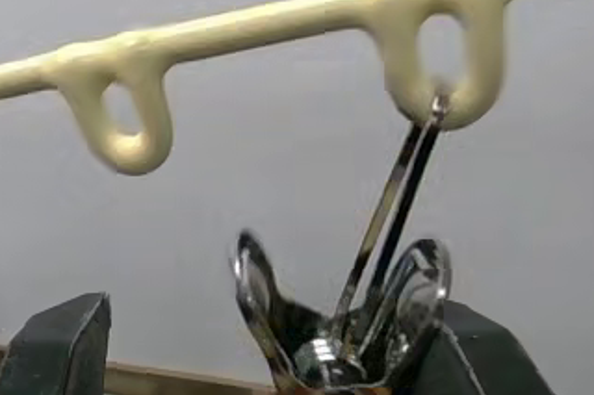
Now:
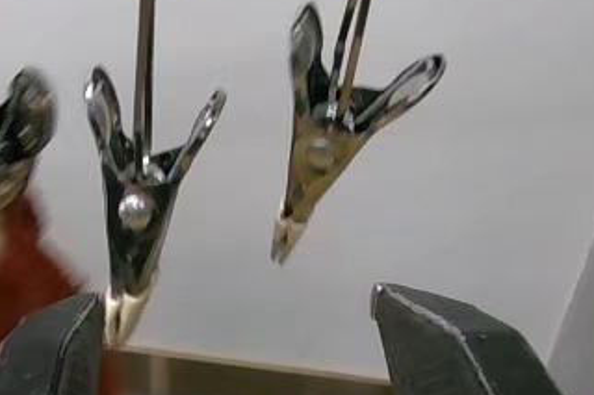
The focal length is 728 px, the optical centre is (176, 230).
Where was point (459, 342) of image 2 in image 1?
on the gripper
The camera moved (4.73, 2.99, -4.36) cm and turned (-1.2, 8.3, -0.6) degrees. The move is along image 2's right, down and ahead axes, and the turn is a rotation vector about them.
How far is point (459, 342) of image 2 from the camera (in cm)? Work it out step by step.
Match in image 1: it moves with the camera, so can't triangulate
Estimated depth ≈ 8.0 cm
